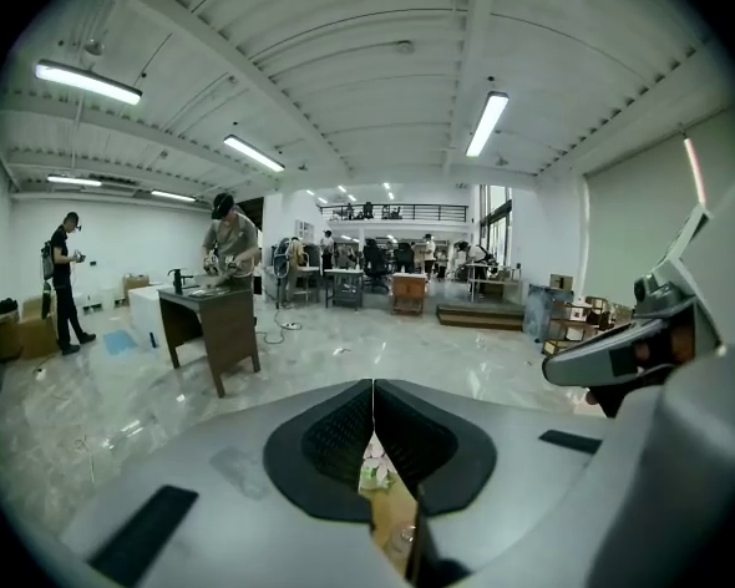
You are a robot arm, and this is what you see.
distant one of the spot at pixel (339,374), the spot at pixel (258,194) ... The spot at pixel (258,194)
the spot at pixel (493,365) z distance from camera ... 1.64 m
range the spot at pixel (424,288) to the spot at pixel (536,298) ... 1.77 m
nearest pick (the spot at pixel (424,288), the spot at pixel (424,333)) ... The spot at pixel (424,333)
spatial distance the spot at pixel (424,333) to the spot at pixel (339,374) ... 1.43 m
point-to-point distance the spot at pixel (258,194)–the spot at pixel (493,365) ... 5.37 m
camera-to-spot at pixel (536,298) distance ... 2.20 m
